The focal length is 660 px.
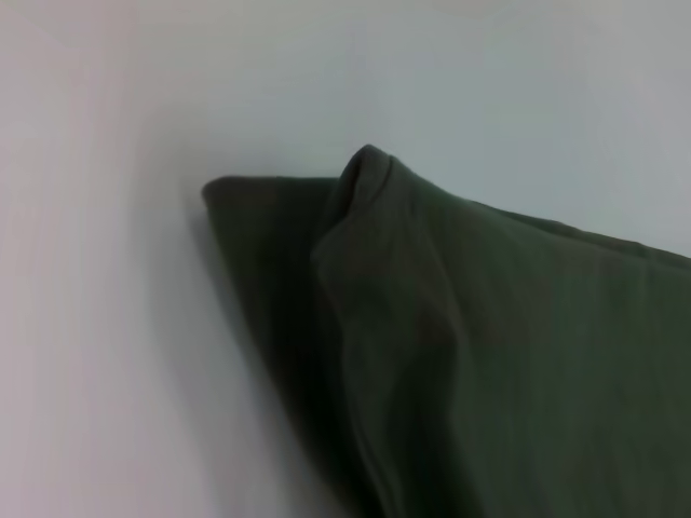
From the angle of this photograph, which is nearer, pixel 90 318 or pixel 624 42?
pixel 90 318

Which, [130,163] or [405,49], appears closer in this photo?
[130,163]

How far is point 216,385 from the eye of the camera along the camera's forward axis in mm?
181

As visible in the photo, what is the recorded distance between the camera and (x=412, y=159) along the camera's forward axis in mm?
281

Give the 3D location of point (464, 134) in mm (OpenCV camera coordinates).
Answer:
(60, -62, 315)

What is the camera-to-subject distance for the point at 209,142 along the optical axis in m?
0.217

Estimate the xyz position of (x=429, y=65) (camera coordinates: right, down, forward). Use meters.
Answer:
(0.044, -0.096, 0.321)

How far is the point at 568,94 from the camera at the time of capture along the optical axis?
40.7 cm

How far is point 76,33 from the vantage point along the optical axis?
0.203 m

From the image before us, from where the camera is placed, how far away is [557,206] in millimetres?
340

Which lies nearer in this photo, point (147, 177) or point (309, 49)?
point (147, 177)

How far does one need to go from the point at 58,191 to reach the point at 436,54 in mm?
214

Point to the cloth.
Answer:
(367, 174)

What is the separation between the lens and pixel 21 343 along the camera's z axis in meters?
0.156

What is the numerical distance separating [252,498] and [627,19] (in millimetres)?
518

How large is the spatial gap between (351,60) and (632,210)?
0.206 metres

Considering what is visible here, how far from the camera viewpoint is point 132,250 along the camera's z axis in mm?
183

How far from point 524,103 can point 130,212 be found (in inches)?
9.92
